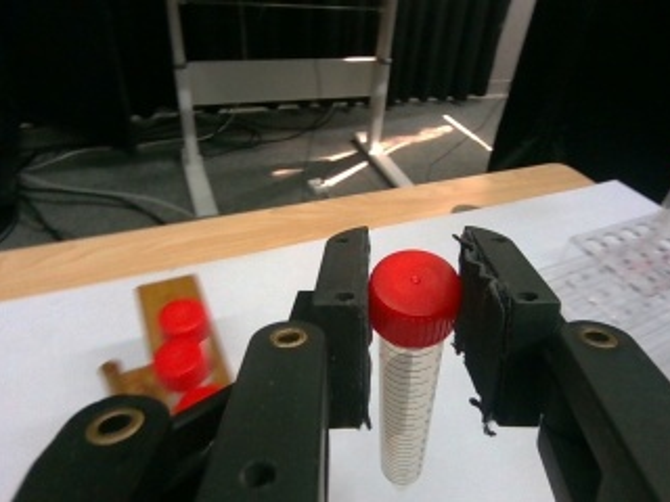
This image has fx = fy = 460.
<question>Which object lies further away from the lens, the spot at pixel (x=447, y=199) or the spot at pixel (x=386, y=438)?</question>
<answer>The spot at pixel (x=447, y=199).</answer>
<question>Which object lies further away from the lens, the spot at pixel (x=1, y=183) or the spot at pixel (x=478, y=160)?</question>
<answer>The spot at pixel (x=478, y=160).</answer>
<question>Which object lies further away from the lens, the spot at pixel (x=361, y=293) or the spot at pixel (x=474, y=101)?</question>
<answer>The spot at pixel (x=474, y=101).</answer>
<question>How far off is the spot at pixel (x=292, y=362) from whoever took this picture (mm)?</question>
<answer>66 mm.</answer>
